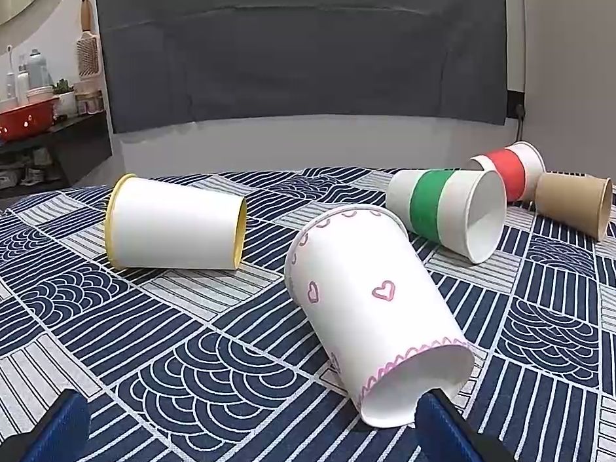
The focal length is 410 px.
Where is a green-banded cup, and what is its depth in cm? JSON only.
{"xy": [448, 214], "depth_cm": 27.3}
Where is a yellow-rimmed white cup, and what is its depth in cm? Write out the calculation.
Location: (177, 234)
Edge pixels: (174, 269), (175, 184)
Apparent span = sqrt((175 - 174)^2 + (269 - 184)^2) = 85 px
Real span ≈ 6.0 cm
Distance = focal length * real span / apparent span = 410 * 6.0 / 85 = 28.9 cm
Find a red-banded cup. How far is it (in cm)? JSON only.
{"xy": [510, 168], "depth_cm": 36.8}
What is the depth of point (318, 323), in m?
0.18
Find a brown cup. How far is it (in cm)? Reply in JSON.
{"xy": [573, 204], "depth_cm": 31.8}
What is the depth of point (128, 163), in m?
1.08
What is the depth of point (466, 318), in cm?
22.7
